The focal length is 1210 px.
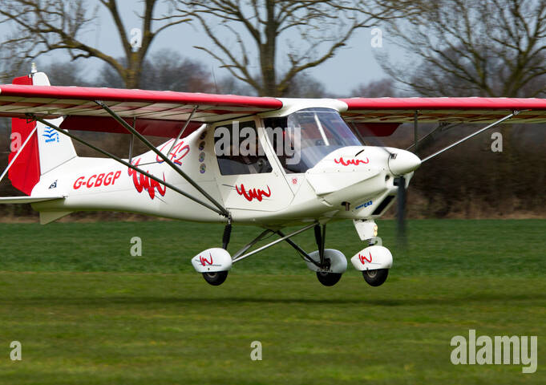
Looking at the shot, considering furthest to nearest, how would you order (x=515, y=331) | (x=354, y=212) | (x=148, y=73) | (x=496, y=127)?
1. (x=148, y=73)
2. (x=496, y=127)
3. (x=354, y=212)
4. (x=515, y=331)

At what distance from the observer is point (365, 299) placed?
16063 mm

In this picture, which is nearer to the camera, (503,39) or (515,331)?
(515,331)

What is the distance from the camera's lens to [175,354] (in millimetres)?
10950

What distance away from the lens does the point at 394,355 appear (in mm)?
10795

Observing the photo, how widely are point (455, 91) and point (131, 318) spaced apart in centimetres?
3410

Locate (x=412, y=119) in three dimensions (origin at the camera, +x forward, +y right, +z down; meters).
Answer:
(18.94, 2.17, -1.13)

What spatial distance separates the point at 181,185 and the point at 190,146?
22.9 inches

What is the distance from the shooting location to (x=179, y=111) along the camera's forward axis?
1630 cm

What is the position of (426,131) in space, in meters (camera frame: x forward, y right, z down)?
(35.92, 4.52, -1.79)

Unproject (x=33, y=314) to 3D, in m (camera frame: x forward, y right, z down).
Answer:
(14.73, -2.91, 1.47)

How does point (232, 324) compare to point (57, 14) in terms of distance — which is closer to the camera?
point (232, 324)

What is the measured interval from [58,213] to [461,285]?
6422mm

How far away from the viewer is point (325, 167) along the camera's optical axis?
15547mm

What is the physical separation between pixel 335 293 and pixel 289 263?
6984 mm

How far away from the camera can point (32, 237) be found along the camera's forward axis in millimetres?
32152

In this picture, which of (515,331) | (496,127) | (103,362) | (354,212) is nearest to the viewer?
(103,362)

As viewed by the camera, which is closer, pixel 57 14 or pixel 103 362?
pixel 103 362

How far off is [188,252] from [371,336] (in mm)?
14630

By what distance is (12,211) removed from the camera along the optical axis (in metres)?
41.1

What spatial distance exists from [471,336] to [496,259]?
493 inches

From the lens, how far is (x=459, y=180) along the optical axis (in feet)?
133

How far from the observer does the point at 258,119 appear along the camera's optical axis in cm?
1640
